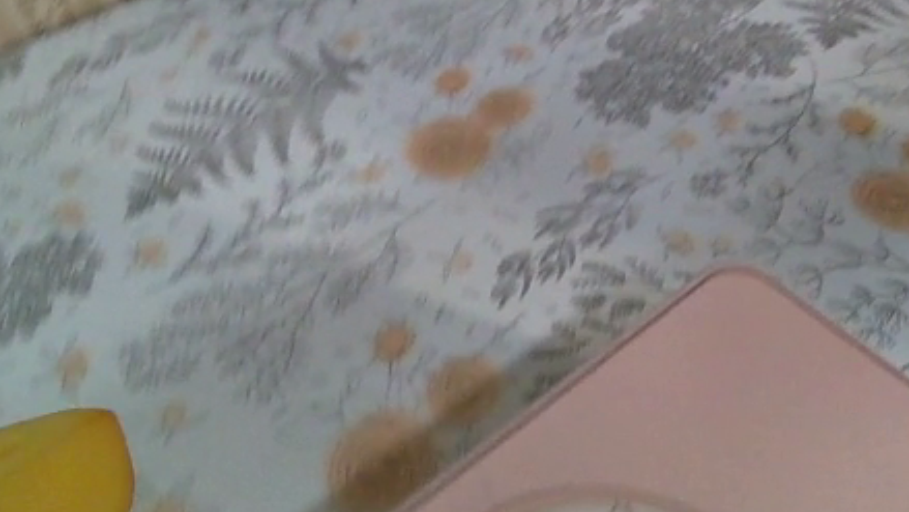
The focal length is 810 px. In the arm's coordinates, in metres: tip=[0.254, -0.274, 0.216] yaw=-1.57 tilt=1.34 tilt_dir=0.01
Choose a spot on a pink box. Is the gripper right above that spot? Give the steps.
Pink box: pixel (719, 488)
Spot straight below the gripper: below the picture
Error right in the picture: about 0.042 m
Error up in the picture: about 0.050 m
Picture right, in the arm's axes = (cos(yaw), sin(yaw)) = (cos(-1.57), sin(-1.57)) = (0.001, -1.000)
Picture up, in the arm's axes = (-sin(yaw), cos(yaw)) = (1.000, 0.001)
Move = error right * picture right + error up * picture up = 0.042 * (0.001, -1.000) + 0.050 * (1.000, 0.001) = (0.050, -0.042) m
Target = tip + move = (0.254, -0.274) + (0.050, -0.042) = (0.304, -0.316) m
Length of the move = sqrt(0.050^2 + (-0.042)^2) = 0.065 m
Lined up (within 0.02 m)? 0.065 >= 0.02, so no
